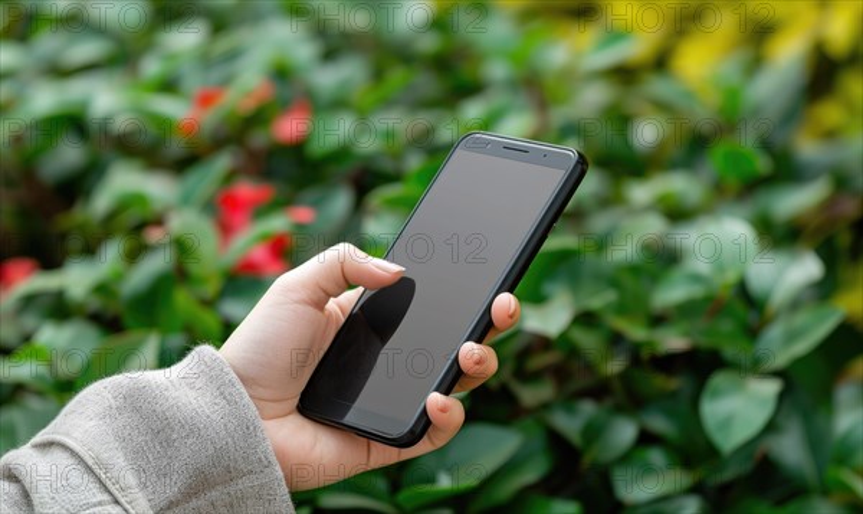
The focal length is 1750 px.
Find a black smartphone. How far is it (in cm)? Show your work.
Location: (440, 285)
Endpoints: (343, 426), (541, 144)
Size in pixels = √((541 − 343)² + (426 − 144)²) = 345 px
True size ≈ 13.8 cm
Distance from the camera = focal length × true size / size in pixels = 1750 × 13.8 / 345 = 70.0 cm
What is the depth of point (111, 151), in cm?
99.7
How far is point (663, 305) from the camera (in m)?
0.80
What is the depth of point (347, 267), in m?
0.68
